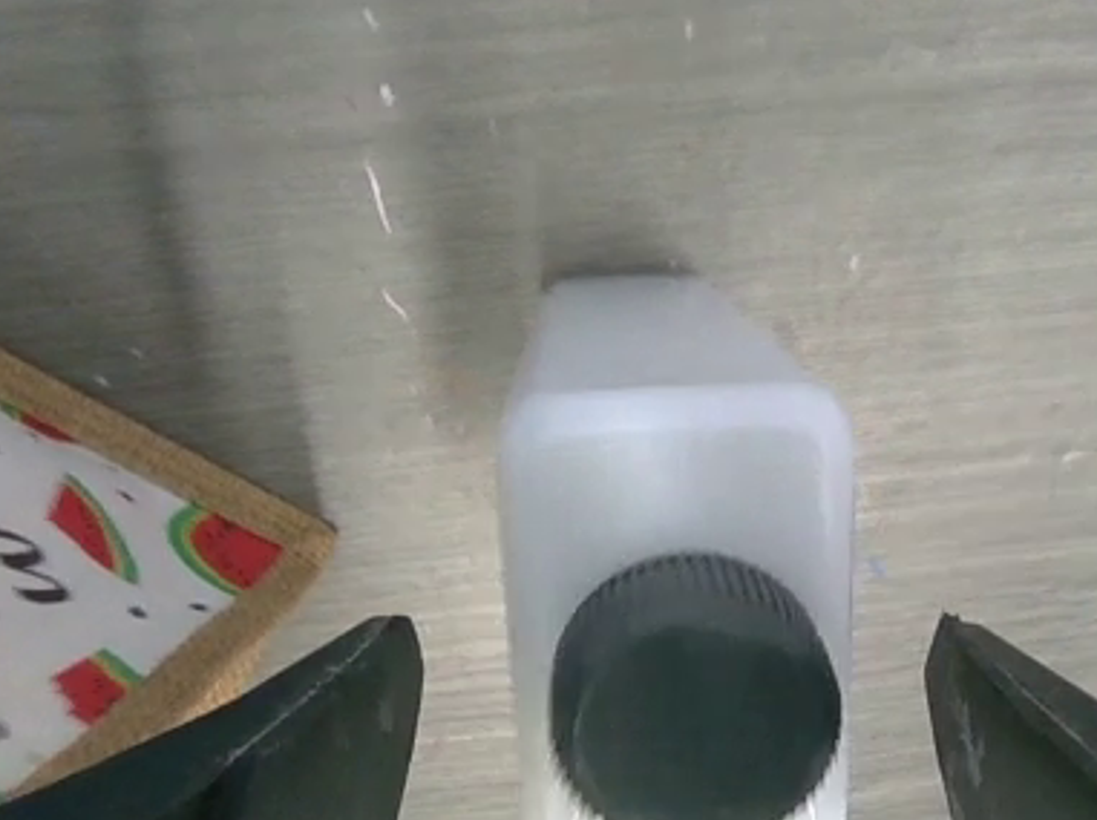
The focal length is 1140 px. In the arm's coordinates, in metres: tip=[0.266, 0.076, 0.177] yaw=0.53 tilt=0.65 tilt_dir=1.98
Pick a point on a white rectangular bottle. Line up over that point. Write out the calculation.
White rectangular bottle: at (675, 456)
Going straight down, the gripper lands at: (670, 645)
Offset right in the picture ≈ 0.000 m
Offset up in the picture ≈ 0.026 m
Picture right, in the arm's axes = (cos(yaw), sin(yaw)) = (cos(0.53), sin(0.53)) = (0.863, 0.506)
Picture up, in the arm's axes = (-sin(yaw), cos(yaw)) = (-0.506, 0.863)
Move = offset right · picture right + offset up · picture up = 0.000 · (0.863, 0.506) + 0.026 · (-0.506, 0.863) = (-0.013, 0.022) m
Target = tip + move = (0.266, 0.076) + (-0.013, 0.022) = (0.253, 0.098) m
Length of the move = √((-0.013)² + 0.022²) = 0.026 m
Lined up to begin with (within 0.02 m)? 0.026 ≥ 0.02, so no
